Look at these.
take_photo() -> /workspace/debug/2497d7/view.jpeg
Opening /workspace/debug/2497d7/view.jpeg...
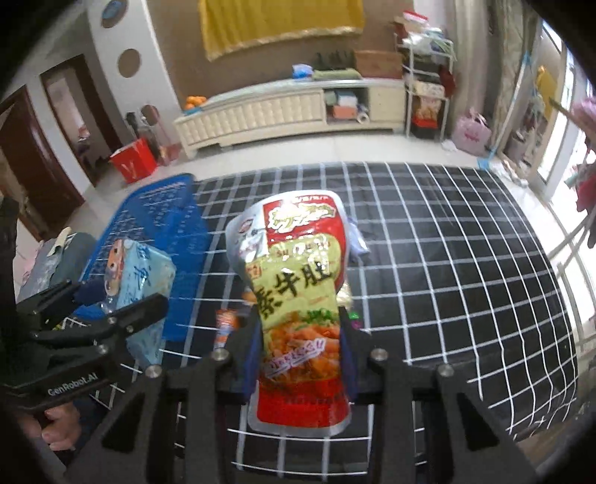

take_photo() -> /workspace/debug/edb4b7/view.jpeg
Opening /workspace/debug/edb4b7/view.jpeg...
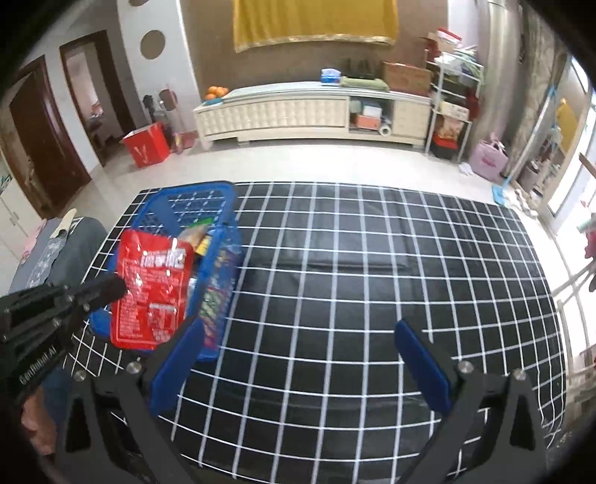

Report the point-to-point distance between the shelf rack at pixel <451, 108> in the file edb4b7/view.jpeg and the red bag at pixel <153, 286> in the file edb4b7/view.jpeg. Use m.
1.741 meters or so.

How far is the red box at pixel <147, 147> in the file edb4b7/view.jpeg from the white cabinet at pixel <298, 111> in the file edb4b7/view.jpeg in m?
I'd say 1.313 meters.

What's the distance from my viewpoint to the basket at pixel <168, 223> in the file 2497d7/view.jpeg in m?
Approximately 0.258 meters.

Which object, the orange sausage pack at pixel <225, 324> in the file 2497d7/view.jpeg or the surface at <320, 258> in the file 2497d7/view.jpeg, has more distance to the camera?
the orange sausage pack at pixel <225, 324> in the file 2497d7/view.jpeg

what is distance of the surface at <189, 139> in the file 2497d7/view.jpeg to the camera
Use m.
I'd say 1.500 meters.

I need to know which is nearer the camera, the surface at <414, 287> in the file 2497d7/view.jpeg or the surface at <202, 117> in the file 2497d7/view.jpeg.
It's the surface at <414, 287> in the file 2497d7/view.jpeg.

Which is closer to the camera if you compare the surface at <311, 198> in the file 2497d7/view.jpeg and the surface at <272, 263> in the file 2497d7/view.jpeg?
Going with the surface at <272, 263> in the file 2497d7/view.jpeg.

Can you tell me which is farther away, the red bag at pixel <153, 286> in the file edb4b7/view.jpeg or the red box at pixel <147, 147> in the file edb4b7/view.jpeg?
the red box

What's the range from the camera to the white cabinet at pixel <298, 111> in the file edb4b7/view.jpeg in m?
Estimated at 1.341 meters.

